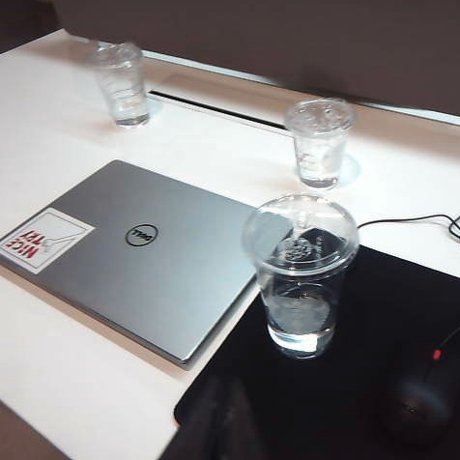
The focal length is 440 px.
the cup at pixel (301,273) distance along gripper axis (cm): 20.3
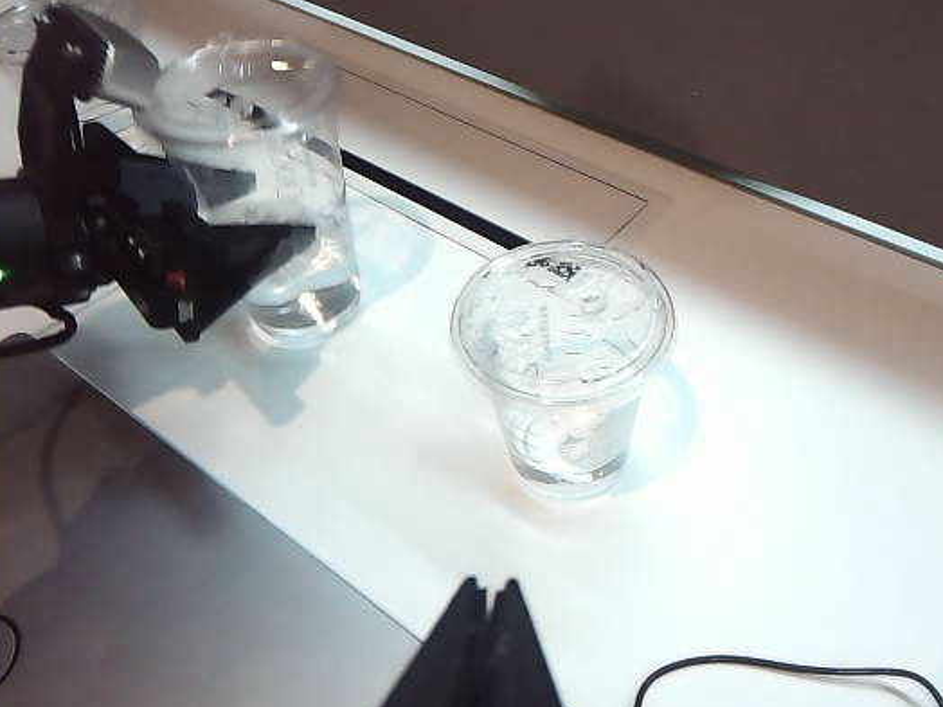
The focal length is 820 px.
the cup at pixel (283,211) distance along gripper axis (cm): 30.5
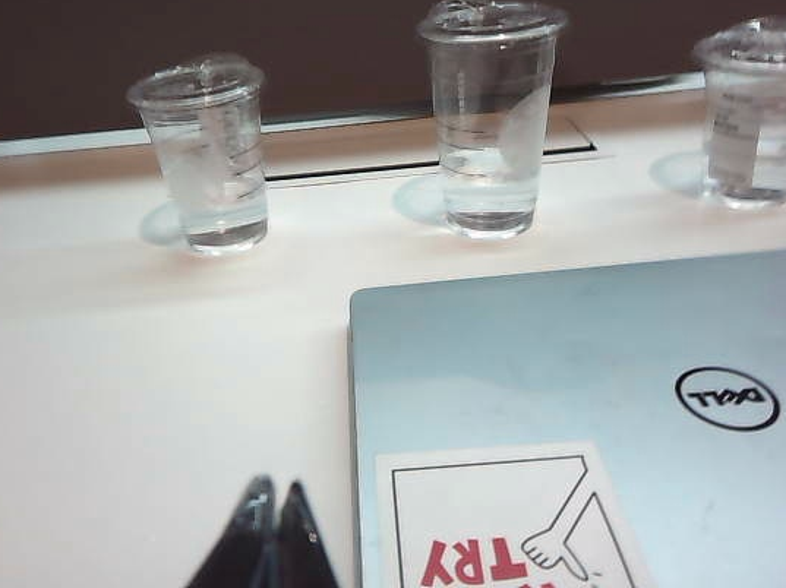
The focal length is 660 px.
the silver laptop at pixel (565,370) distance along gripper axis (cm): 18.2
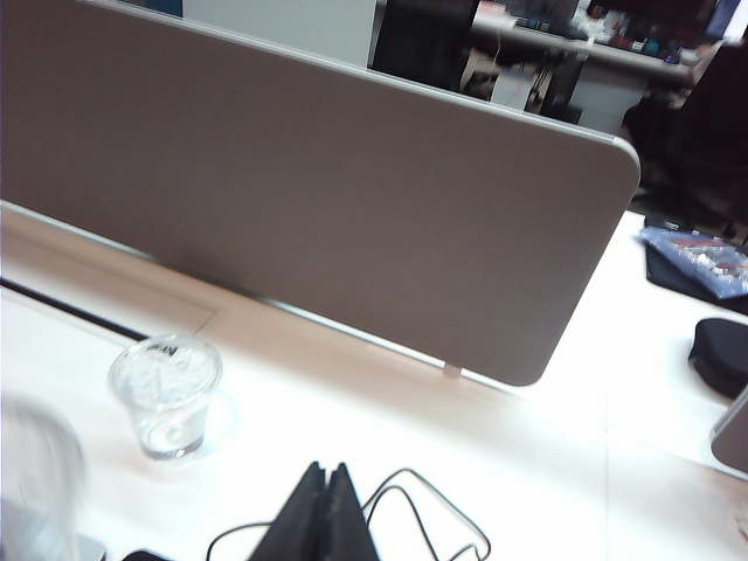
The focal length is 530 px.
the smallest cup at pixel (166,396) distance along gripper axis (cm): 27.6
